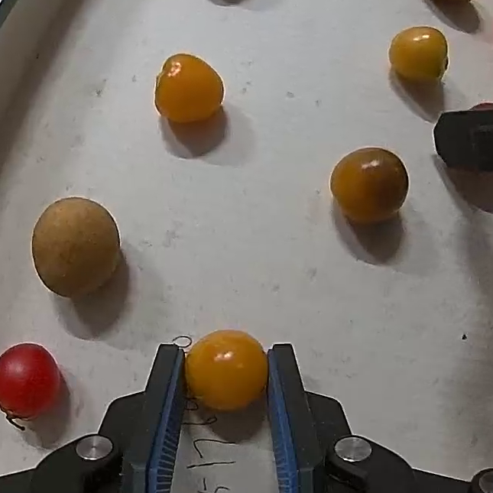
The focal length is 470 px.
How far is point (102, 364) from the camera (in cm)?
12.9
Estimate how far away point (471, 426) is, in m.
0.126
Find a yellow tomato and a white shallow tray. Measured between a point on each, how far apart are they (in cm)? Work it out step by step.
Yellow tomato: pixel (225, 370), depth ≈ 11.2 cm
White shallow tray: pixel (440, 390), depth ≈ 12.9 cm
Gap across the image ≈ 6.8 cm
Depth gap = 12.9 − 11.2 = 1.7 cm
Straight-line distance = √(gap across the image² + depth gap²) = √(6.8² + 1.7²) = 7.0 cm
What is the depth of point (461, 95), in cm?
15.9
